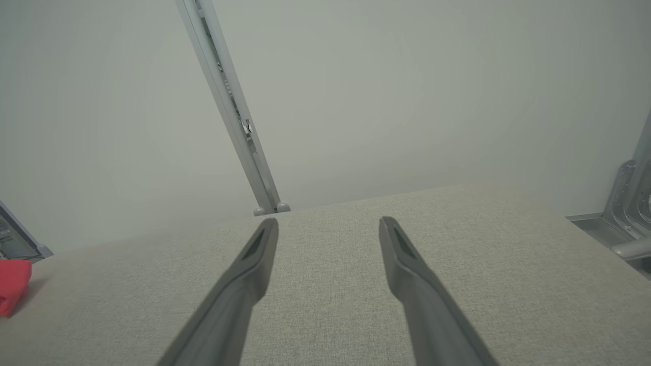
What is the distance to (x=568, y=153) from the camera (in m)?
0.619

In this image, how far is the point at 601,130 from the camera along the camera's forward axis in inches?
22.88

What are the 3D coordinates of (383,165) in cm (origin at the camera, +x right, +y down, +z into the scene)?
(16.3, -10.3, 69.6)

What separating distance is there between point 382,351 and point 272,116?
59.4 cm

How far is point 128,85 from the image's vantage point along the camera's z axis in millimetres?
632

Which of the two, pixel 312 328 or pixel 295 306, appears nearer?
pixel 312 328

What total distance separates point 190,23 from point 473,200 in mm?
687

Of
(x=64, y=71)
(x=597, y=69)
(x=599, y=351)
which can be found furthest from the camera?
(x=64, y=71)

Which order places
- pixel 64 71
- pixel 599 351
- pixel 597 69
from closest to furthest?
pixel 599 351
pixel 597 69
pixel 64 71

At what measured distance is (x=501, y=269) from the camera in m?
0.259

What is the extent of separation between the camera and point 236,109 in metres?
0.660

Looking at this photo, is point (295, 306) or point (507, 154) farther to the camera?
point (507, 154)

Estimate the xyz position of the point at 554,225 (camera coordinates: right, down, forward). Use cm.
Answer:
(28.6, 2.8, 30.4)

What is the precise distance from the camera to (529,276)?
0.244 meters

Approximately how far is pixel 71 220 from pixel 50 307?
2.440ft

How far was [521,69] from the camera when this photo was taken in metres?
0.542

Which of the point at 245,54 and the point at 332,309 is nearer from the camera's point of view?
the point at 332,309

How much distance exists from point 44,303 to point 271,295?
1.257ft

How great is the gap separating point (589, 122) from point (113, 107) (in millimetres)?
1211

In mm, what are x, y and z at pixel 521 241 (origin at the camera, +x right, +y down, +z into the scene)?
(230, 45, 288)

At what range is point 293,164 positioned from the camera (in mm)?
721

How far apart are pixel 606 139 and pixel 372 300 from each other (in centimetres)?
77.6

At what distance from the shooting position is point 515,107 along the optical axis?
1.911ft
